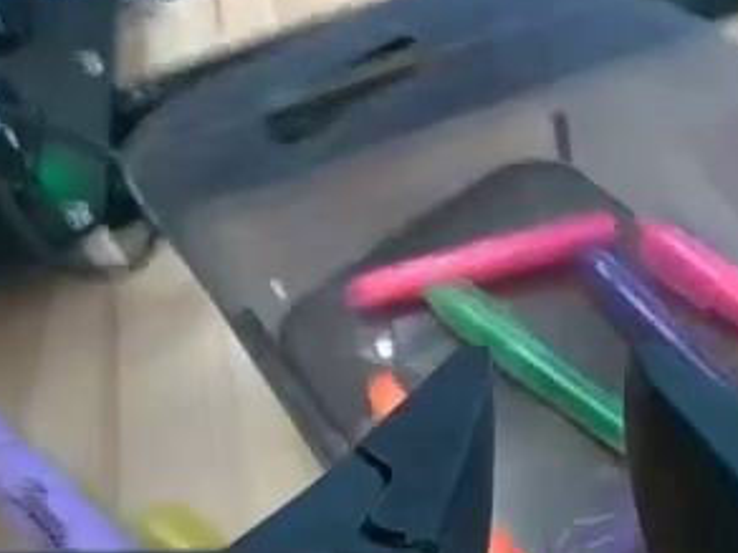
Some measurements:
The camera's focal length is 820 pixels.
Comparing point (476, 513) and point (122, 311), the smaller distance from the camera belongs to point (476, 513).
Point (304, 392) has a depth from the camera of 253 mm.
The distance from the camera to point (542, 377) is 225 mm.
The nearer to the camera, of point (446, 152) and point (380, 289), is point (380, 289).
The depth at point (428, 97) is 329 mm.
